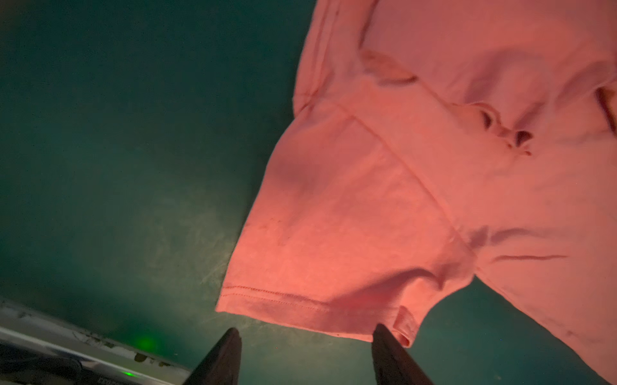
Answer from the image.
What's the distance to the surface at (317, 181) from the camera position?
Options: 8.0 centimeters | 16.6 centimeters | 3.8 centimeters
16.6 centimeters
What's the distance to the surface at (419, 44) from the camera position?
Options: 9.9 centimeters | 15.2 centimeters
15.2 centimeters
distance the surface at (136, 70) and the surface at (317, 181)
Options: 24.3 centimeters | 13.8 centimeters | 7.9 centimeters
13.8 centimeters
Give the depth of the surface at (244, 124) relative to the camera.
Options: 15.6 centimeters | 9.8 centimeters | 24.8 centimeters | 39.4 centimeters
15.6 centimeters
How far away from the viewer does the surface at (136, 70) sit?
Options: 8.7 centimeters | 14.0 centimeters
14.0 centimeters
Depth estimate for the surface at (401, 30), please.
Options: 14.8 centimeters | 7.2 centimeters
14.8 centimeters
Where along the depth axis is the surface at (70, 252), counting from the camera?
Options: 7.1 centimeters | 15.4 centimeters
15.4 centimeters
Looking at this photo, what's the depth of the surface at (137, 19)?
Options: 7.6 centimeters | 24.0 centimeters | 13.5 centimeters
13.5 centimeters
